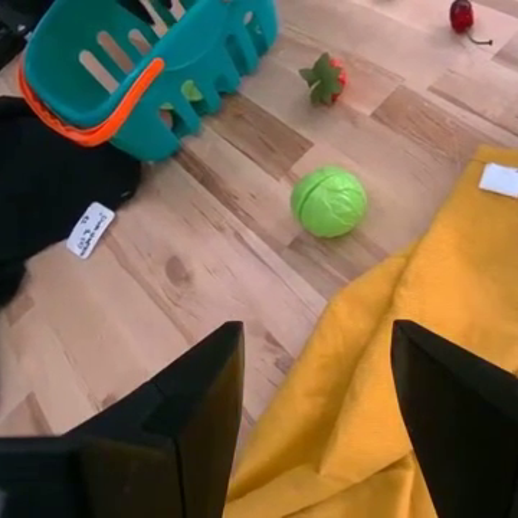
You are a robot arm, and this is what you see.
If the white tag near 89,229 is dragged toward the strawberry near 325,76, which side of the white tag near 89,229 leads, left or right? right
If a vertical crop line were drawn between the green ball and the white tag near 89,229, which side, left or right, should you keep to retain the green ball? right
